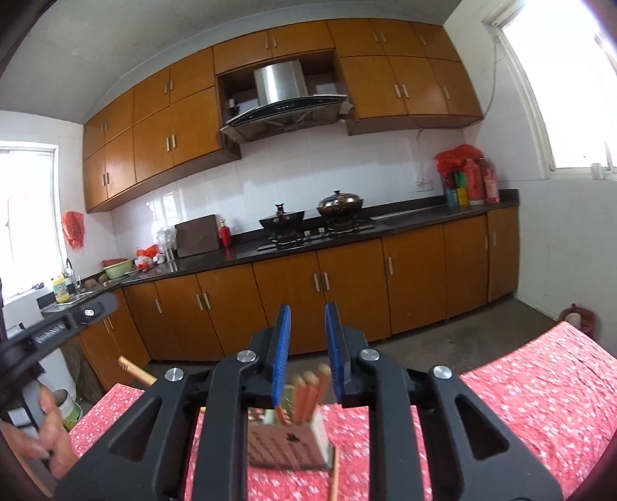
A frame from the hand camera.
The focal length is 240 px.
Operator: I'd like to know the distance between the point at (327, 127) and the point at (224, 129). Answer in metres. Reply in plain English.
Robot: A straight line from the point at (327, 127) to the point at (224, 129) would be 0.81 meters long.
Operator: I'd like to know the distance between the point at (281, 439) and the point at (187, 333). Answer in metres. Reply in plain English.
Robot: A straight line from the point at (281, 439) to the point at (187, 333) would be 1.53 meters long.
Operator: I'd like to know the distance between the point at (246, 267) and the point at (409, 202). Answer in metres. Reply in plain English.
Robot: A straight line from the point at (246, 267) to the point at (409, 202) would be 1.35 meters long.
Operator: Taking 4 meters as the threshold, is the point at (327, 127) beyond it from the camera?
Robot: no
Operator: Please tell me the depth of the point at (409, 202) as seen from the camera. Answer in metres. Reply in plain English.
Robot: The distance from the camera to the point at (409, 202) is 1.79 meters.
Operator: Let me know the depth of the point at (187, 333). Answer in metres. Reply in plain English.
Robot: In camera coordinates, the point at (187, 333) has a depth of 1.45 meters.
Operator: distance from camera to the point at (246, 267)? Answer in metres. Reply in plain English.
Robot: From the lens, the point at (246, 267) is about 1.35 meters away.
